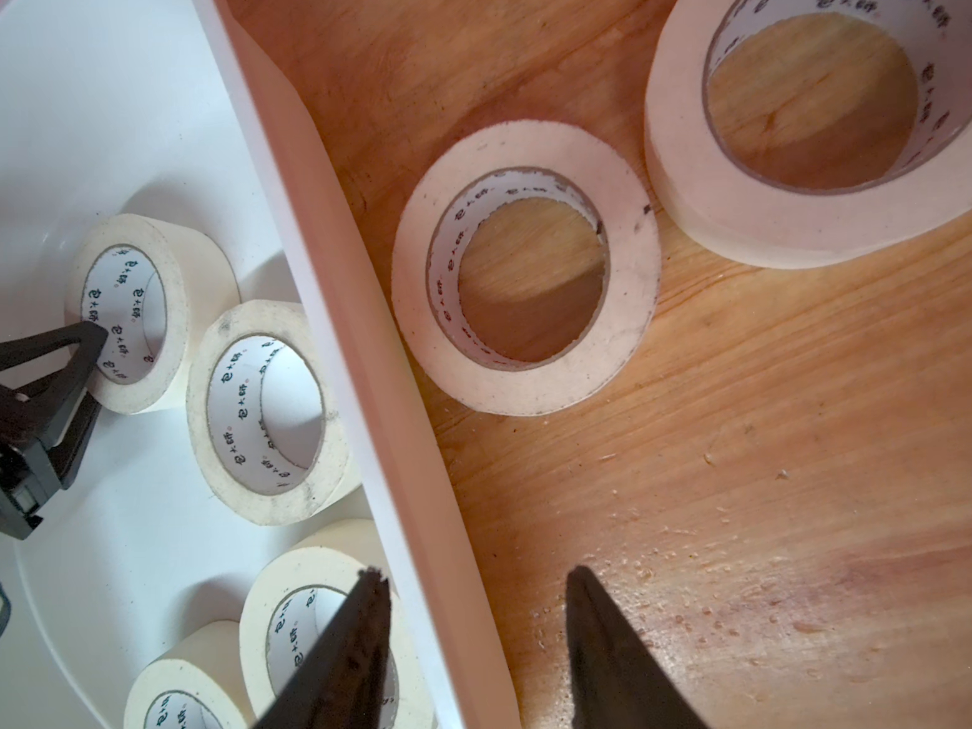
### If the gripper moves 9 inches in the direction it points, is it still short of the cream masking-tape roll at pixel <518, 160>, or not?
No

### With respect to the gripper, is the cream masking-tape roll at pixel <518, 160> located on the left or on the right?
right

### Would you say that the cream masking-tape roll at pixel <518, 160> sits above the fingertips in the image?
Yes

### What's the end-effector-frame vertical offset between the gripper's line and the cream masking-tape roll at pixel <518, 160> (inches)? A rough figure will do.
up: 3

